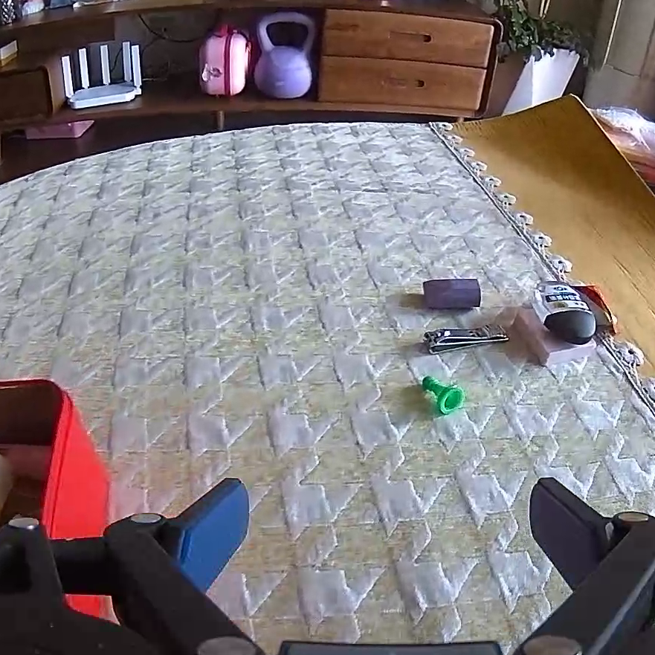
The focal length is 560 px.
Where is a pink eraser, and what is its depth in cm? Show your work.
Pixel: (543, 343)
Opposite edges: (512, 324), (581, 358)
Size in the image = √((581 − 512)² + (358 − 324)²) = 77 px
Real size ≈ 5.0 cm
Depth = focal length × real size ÷ size in the image = 560 × 5.0 ÷ 77 = 36.4 cm
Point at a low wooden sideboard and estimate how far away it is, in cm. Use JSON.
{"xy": [402, 55], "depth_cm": 144.8}
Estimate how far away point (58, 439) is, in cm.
18.8
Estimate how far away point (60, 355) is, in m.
0.301
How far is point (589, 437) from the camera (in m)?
0.303
